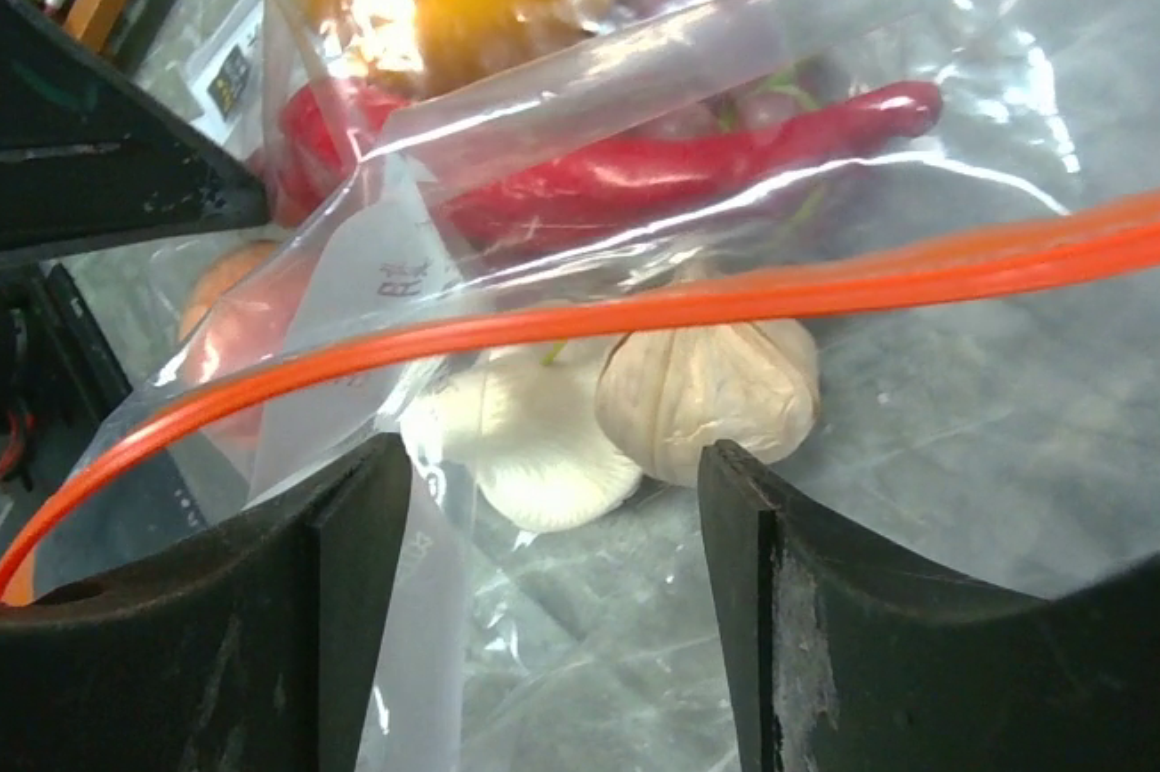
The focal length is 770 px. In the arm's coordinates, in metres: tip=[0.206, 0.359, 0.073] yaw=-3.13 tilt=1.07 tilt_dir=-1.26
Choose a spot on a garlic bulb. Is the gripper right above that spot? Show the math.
Garlic bulb: pixel (708, 392)
Where the gripper would land: (635, 458)
Offset right in the image ≈ 0.019 m
Offset up in the image ≈ 0.015 m
Image right, in the arm's axes = (cos(yaw), sin(yaw)) = (cos(-3.13), sin(-3.13)) = (-1.000, -0.012)
Image up, in the arm's axes = (-sin(yaw), cos(yaw)) = (0.012, -1.000)
Move = offset right × image right + offset up × image up = 0.019 × (-1.000, -0.012) + 0.015 × (0.012, -1.000) = (-0.019, -0.015) m
New position = tip + move = (0.206, 0.359) + (-0.019, -0.015) = (0.187, 0.344) m
Distance to move = √((-0.019)² + (-0.015)²) = 0.024 m
Lined up (within 0.02 m)? 0.024 ≥ 0.02, so no
